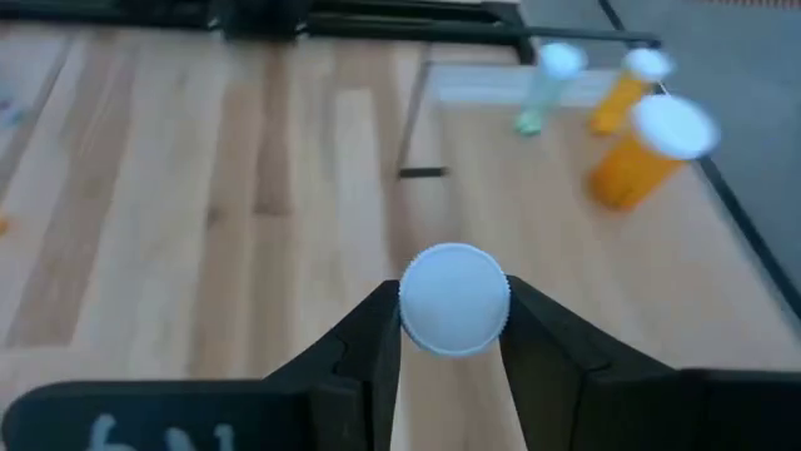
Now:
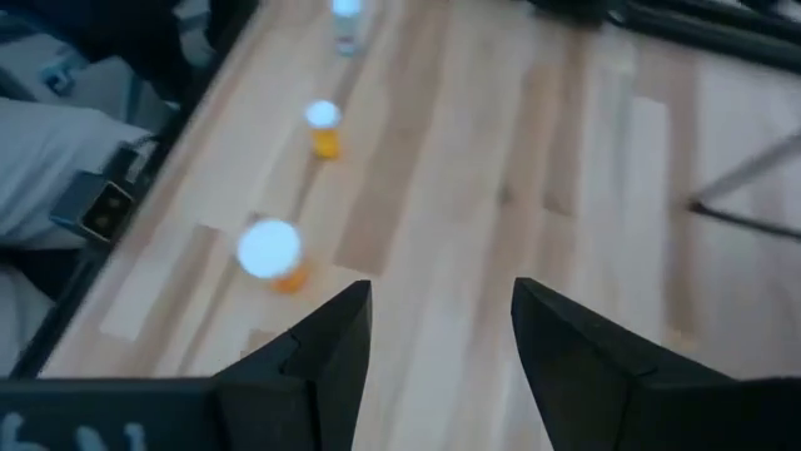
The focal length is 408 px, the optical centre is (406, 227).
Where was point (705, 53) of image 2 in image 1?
[396, 41]
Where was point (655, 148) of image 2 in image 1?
[361, 131]
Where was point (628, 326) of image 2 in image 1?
[358, 299]
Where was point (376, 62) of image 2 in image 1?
[50, 121]
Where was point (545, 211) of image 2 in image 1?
[258, 217]
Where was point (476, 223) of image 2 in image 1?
[183, 252]
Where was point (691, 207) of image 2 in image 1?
[400, 173]
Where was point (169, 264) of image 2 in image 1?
out of view
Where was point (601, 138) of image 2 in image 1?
[308, 135]
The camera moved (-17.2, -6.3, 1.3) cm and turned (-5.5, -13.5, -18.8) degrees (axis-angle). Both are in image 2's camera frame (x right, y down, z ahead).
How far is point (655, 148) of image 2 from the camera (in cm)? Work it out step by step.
Same point in image 1: (361, 131)
Lens distortion: small
Without the rotation = (361, 131) rotated by (5.5, 13.5, 18.8) degrees = (497, 94)
Disparity in x = 497 - 655 = -158 px
Pixels from centre = 497 - 406 = 91 px
Depth = (focal length * move right - pixels from centre * move ahead) / disparity = (408 * (-17.2) - 91 * 1.3) / (-158) = (-7017.6 - 118.3) / (-158) = -7135.9 / (-158) = 45.2 cm
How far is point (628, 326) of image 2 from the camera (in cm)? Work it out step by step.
Same point in image 1: (358, 299)
Lens distortion: small
Without the rotation = (358, 299) rotated by (5.5, 13.5, 18.8) degrees = (439, 256)
Disparity in x = 439 - 628 = -189 px
Pixels from centre = 439 - 406 = 33 px
Depth = (focal length * move right - pixels from centre * move ahead) / disparity = (408 * (-17.2) - 33 * 1.3) / (-189) = (-7017.6 - 42.9) / (-189) = -7060.5 / (-189) = 37.4 cm
